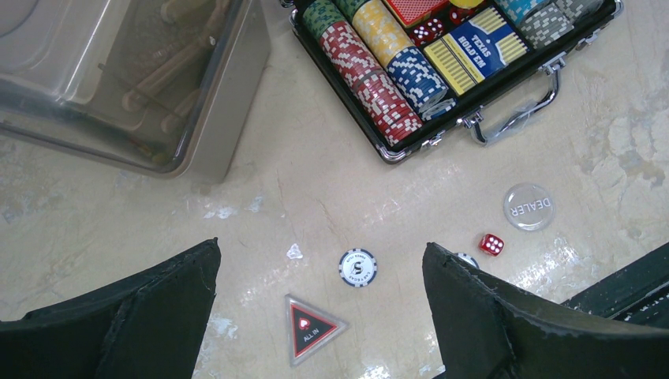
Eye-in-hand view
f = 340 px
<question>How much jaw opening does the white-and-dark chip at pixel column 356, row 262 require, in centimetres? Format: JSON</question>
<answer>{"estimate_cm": 3.9}</answer>
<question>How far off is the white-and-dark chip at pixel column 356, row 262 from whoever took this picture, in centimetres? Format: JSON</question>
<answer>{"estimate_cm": 36.0}</answer>
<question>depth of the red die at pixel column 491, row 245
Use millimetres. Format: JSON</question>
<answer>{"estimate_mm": 343}</answer>
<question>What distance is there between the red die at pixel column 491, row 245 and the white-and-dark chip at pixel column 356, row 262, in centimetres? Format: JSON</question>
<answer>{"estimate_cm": 13.9}</answer>
